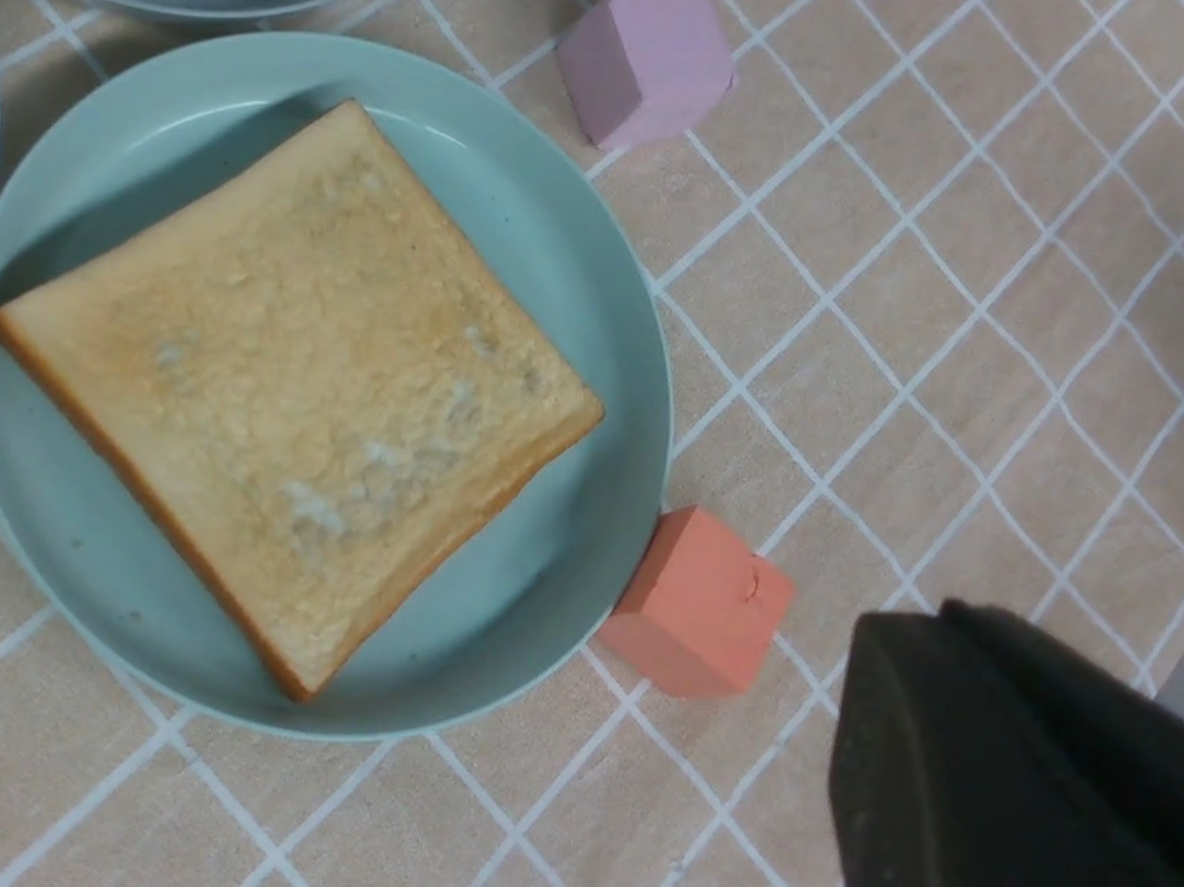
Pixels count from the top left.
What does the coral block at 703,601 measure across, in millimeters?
~41 mm
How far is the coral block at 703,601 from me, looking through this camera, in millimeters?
~337 mm
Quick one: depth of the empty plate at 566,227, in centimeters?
~38.1 cm
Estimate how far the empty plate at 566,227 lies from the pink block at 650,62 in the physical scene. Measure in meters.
~0.055 m
